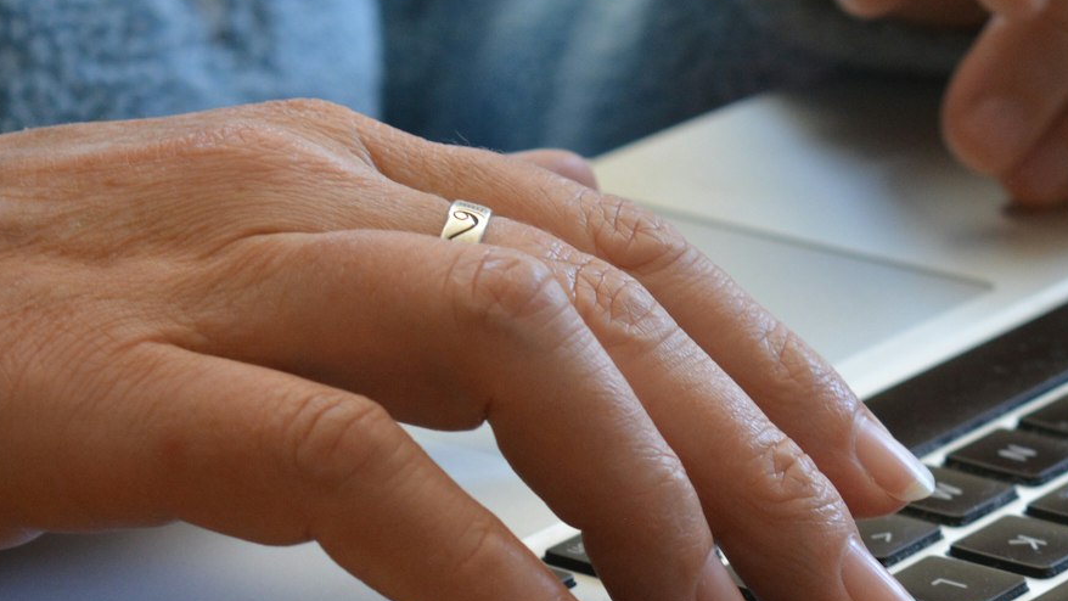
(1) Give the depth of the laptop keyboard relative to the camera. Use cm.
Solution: 54.2 centimeters
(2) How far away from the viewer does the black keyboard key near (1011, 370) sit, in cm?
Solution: 61.7 centimeters
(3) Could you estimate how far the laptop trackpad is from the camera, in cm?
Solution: 66.8 centimeters
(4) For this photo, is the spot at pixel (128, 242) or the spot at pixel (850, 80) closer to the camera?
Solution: the spot at pixel (128, 242)
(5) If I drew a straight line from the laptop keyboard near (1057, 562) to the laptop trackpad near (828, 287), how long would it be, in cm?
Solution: 14.3 centimeters
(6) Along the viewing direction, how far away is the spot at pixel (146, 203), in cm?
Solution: 53.5 centimeters
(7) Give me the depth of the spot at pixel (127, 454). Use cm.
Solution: 50.6 centimeters
